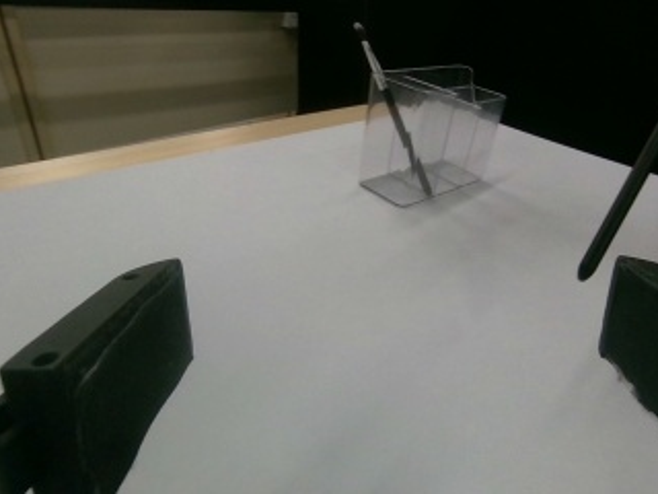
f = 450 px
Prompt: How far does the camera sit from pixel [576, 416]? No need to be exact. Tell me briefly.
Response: 0.21 metres, roughly.

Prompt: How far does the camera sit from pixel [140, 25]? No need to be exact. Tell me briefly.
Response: 1.37 metres, roughly.

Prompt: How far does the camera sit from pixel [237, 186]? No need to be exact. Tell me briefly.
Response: 0.39 metres, roughly.

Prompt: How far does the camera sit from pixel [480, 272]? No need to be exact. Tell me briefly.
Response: 0.31 metres, roughly.

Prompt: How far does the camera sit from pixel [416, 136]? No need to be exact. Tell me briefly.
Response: 0.35 metres, roughly.

